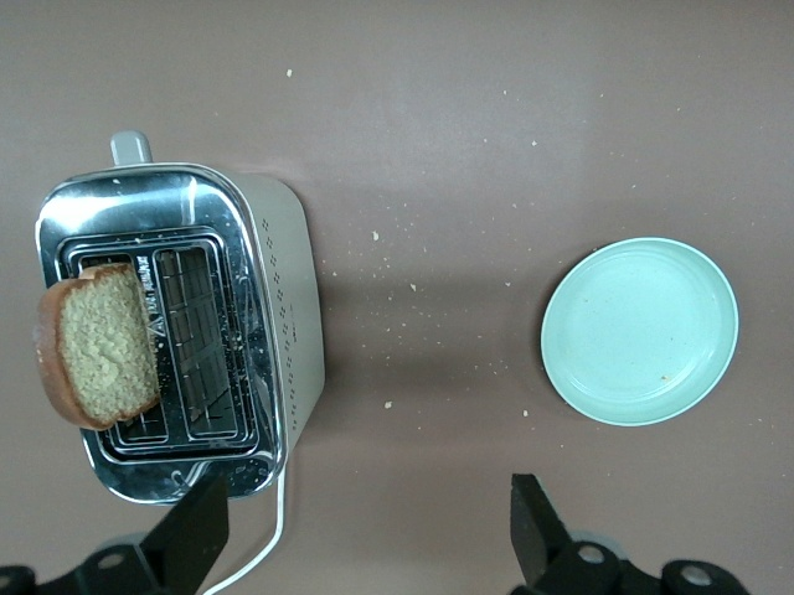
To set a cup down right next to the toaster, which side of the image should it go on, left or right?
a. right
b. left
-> b
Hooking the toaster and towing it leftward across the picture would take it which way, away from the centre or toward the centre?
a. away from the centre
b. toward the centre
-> a
